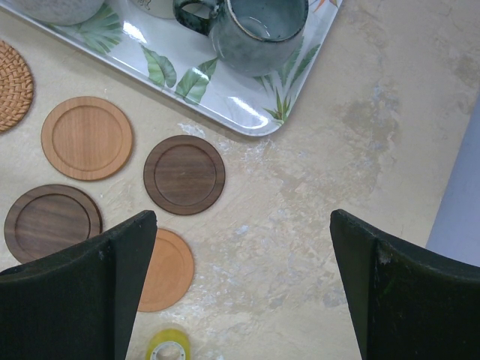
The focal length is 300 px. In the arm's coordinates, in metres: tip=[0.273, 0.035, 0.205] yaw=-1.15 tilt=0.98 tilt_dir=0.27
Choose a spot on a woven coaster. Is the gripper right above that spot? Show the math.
Woven coaster: at (16, 76)
Spot straight below the gripper: (208, 209)
Error right in the picture ≈ -0.198 m
Error up in the picture ≈ 0.138 m
Picture right, in the arm's axes = (cos(yaw), sin(yaw)) = (cos(-1.15), sin(-1.15)) = (0.408, -0.913)
Picture up, in the arm's axes = (-sin(yaw), cos(yaw)) = (0.913, 0.408)
Move = error right × picture right + error up × picture up = -0.198 × (0.408, -0.913) + 0.138 × (0.913, 0.408) = (0.045, 0.237) m
Goal = tip + move = (0.273, 0.035) + (0.045, 0.237) = (0.318, 0.272) m
Length of the move = √(0.045² + 0.237²) = 0.241 m
Lined up (within 0.02 m)? 0.241 ≥ 0.02, so no
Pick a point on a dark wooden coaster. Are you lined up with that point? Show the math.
Dark wooden coaster: at (184, 172)
Spot straight below the gripper: (208, 209)
Error right in the picture ≈ -0.028 m
Error up in the picture ≈ 0.042 m
Picture right, in the arm's axes = (cos(yaw), sin(yaw)) = (cos(-1.15), sin(-1.15)) = (0.408, -0.913)
Picture up, in the arm's axes = (-sin(yaw), cos(yaw)) = (0.913, 0.408)
Move = error right × picture right + error up × picture up = -0.028 × (0.408, -0.913) + 0.042 × (0.913, 0.408) = (0.027, 0.043) m
Goal = tip + move = (0.273, 0.035) + (0.027, 0.043) = (0.300, 0.078) m
Length of the move = √(0.027² + 0.043²) = 0.051 m
Lined up (within 0.02 m)? 0.051 ≥ 0.02, so no
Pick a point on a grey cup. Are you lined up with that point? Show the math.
Grey cup: at (247, 43)
Spot straight below the gripper: (208, 209)
Error right in the picture ≈ 0.028 m
Error up in the picture ≈ 0.153 m
Picture right, in the arm's axes = (cos(yaw), sin(yaw)) = (cos(-1.15), sin(-1.15)) = (0.408, -0.913)
Picture up, in the arm's axes = (-sin(yaw), cos(yaw)) = (0.913, 0.408)
Move = error right × picture right + error up × picture up = 0.028 × (0.408, -0.913) + 0.153 × (0.913, 0.408) = (0.151, 0.037) m
Goal = tip + move = (0.273, 0.035) + (0.151, 0.037) = (0.424, 0.072) m
Length of the move = √(0.151² + 0.037²) = 0.155 m
Lined up (within 0.02 m)? 0.155 ≥ 0.02, so no
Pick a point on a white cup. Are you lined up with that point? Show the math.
White cup: at (163, 13)
Spot straight below the gripper: (208, 209)
Error right in the picture ≈ -0.051 m
Error up in the picture ≈ 0.214 m
Picture right, in the arm's axes = (cos(yaw), sin(yaw)) = (cos(-1.15), sin(-1.15)) = (0.408, -0.913)
Picture up, in the arm's axes = (-sin(yaw), cos(yaw)) = (0.913, 0.408)
Move = error right × picture right + error up × picture up = -0.051 × (0.408, -0.913) + 0.214 × (0.913, 0.408) = (0.175, 0.134) m
Goal = tip + move = (0.273, 0.035) + (0.175, 0.134) = (0.448, 0.169) m
Length of the move = √(0.175² + 0.134²) = 0.220 m
Lined up (within 0.02 m)? 0.220 ≥ 0.02, so no
